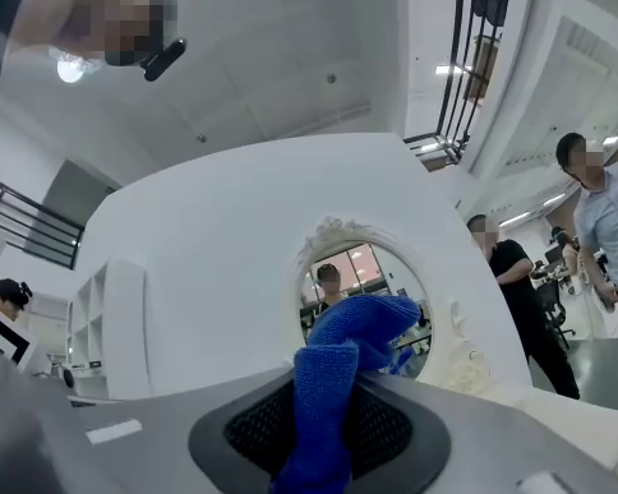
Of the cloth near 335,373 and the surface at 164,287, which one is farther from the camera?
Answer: The surface at 164,287.
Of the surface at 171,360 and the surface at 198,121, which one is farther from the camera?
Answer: The surface at 198,121.
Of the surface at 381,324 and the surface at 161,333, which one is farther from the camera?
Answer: The surface at 161,333.
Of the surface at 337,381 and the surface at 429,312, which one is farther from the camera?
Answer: The surface at 429,312.
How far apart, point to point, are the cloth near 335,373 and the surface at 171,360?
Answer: 43.2 in.
